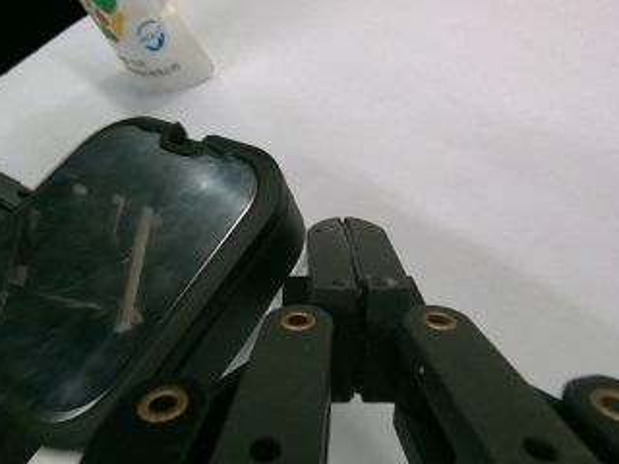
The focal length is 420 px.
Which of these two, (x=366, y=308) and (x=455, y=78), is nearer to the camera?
(x=366, y=308)

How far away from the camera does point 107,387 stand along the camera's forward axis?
0.084 metres

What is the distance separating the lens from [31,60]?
393 millimetres

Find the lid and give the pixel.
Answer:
(111, 269)

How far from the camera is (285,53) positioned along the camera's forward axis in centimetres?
27.8

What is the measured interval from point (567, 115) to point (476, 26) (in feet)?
0.284

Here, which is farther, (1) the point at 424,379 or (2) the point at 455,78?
(2) the point at 455,78

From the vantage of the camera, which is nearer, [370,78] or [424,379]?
[424,379]

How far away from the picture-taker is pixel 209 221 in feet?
0.328

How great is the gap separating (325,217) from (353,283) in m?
0.114

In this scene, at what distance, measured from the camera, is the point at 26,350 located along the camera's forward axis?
93 millimetres

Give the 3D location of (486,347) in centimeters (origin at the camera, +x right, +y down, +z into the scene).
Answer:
(2.7, 1.8, 6.4)

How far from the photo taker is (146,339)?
0.088 meters

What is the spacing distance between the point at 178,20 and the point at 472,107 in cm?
18.5

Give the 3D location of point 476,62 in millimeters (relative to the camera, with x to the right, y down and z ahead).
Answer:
(89, -90, 222)

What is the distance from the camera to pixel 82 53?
0.369m

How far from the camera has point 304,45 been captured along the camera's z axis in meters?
0.276

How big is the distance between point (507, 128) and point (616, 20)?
0.293 feet
